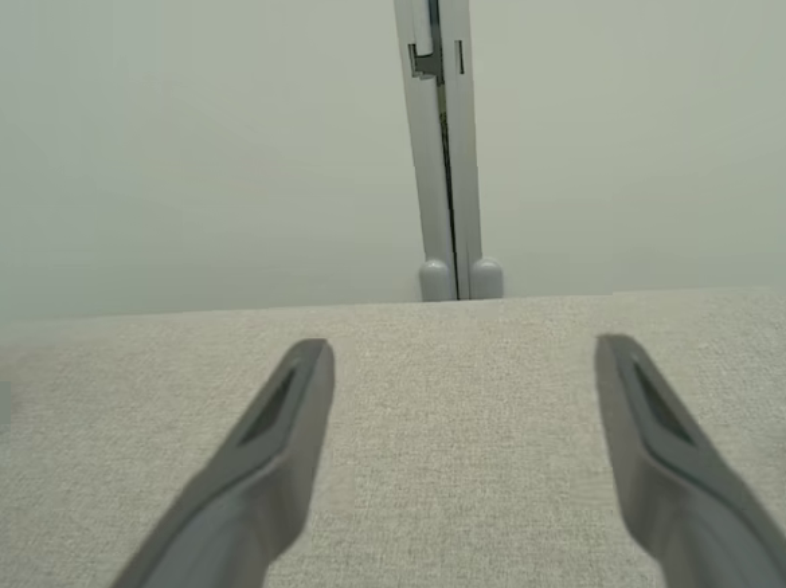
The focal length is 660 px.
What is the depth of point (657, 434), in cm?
8.5
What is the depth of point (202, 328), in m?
0.497
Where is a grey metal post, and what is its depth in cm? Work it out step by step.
Location: (433, 91)
Endpoints: (402, 64), (472, 56)
Size in pixels = sqrt((472 - 402)**2 + (64 - 56)**2) = 70 px
Actual size ~ 7.7 cm
Depth = focal length * actual size / size in pixels = 660 * 7.7 / 70 = 72.6 cm
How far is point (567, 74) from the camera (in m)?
0.721
